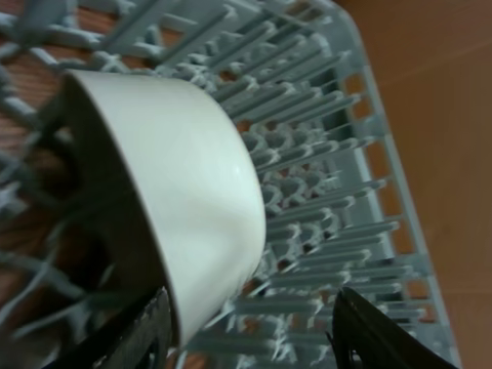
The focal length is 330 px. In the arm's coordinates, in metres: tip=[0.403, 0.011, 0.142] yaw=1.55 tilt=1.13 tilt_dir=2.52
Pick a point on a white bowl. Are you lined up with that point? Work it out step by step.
White bowl: pixel (154, 131)
Spot straight below the gripper: (201, 307)
Offset right in the picture ≈ -0.026 m
Offset up in the picture ≈ 0.052 m
Picture right, in the arm's axes = (cos(yaw), sin(yaw)) = (cos(1.55), sin(1.55)) = (0.021, 1.000)
Picture up, in the arm's axes = (-sin(yaw), cos(yaw)) = (-1.000, 0.021)
Move = offset right × picture right + offset up × picture up = -0.026 × (0.021, 1.000) + 0.052 × (-1.000, 0.021) = (-0.053, -0.025) m
New position = tip + move = (0.403, 0.011) + (-0.053, -0.025) = (0.350, -0.014) m
Length of the move = √((-0.053)² + (-0.025)²) = 0.059 m
Lined up (within 0.02 m)? 0.059 ≥ 0.02, so no
